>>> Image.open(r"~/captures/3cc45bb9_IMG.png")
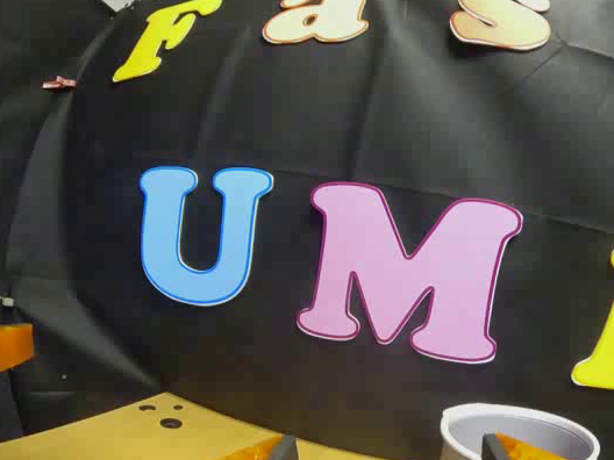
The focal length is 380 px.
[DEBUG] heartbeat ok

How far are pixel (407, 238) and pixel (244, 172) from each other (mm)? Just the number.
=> 371
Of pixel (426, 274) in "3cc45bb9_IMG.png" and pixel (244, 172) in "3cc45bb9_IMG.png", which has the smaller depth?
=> pixel (426, 274) in "3cc45bb9_IMG.png"
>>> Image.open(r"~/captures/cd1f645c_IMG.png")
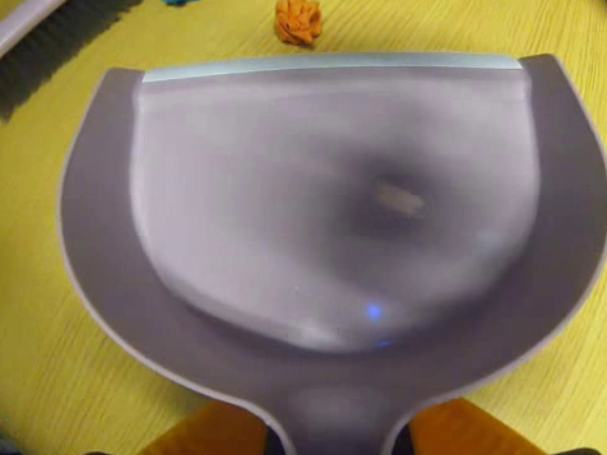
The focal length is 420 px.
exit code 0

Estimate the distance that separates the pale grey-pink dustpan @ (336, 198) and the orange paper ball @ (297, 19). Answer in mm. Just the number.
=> 119
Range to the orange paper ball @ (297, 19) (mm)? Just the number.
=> 194
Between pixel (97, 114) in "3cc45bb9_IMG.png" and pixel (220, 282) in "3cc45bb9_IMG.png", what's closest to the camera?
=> pixel (220, 282) in "3cc45bb9_IMG.png"
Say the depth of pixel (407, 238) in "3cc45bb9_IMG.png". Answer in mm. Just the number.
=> 639
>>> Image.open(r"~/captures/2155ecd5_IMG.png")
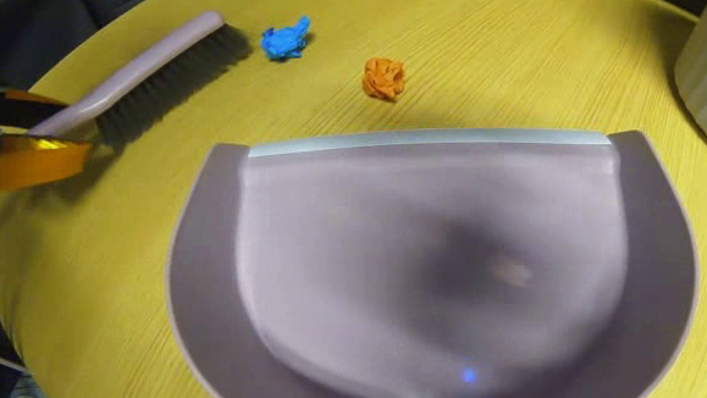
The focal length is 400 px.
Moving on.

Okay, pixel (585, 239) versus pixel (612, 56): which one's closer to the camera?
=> pixel (585, 239)
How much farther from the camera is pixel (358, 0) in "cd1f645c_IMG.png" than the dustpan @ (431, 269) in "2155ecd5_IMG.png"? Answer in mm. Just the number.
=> 53
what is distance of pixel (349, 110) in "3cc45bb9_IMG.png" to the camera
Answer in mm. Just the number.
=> 694
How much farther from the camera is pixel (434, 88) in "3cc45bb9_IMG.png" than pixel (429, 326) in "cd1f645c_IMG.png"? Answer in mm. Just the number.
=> 486
